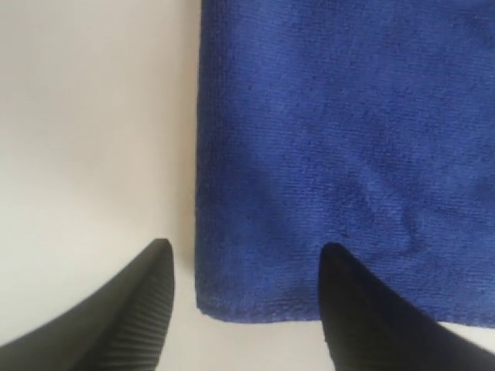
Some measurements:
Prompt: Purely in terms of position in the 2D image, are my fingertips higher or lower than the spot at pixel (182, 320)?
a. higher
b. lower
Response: a. higher

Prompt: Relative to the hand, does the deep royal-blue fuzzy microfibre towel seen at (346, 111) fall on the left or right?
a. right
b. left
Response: a. right

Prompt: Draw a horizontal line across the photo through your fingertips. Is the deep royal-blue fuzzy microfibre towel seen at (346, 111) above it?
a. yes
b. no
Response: a. yes

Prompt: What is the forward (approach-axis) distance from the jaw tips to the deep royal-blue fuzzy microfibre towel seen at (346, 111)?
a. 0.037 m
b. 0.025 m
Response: b. 0.025 m

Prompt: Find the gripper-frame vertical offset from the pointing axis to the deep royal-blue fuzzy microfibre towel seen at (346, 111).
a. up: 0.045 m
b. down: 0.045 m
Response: a. up: 0.045 m

